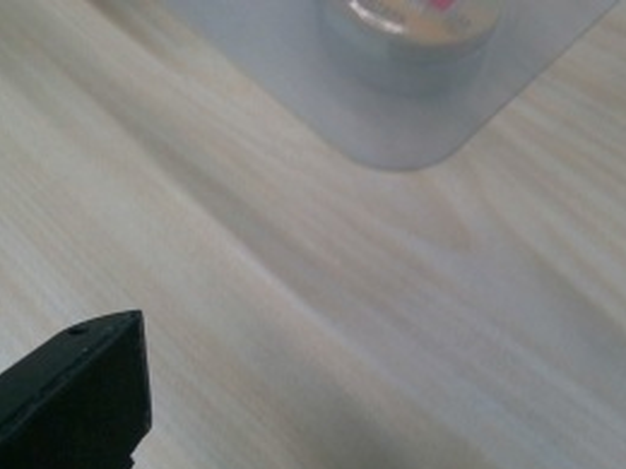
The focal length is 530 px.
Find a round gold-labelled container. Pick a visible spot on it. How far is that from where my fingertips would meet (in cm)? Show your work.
Where the fingertips would meet: at (392, 318), depth: about 11.2 cm
Round gold-labelled container: at (410, 42), depth: about 18.0 cm
Forward = object depth - fingertip depth = 18.0 - 11.2 = 6.8 cm
Right of the fingertips: about 1.2 cm
Down from the fingertips: about -9.1 cm
Straight-line distance = sqrt(forward^2 + right^2 + down^2) = sqrt(6.8^2 + 1.2^2 + (-9.1)^2) = 11.4 cm
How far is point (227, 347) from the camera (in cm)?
15.2
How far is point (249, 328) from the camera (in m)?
0.154
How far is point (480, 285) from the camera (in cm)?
16.1
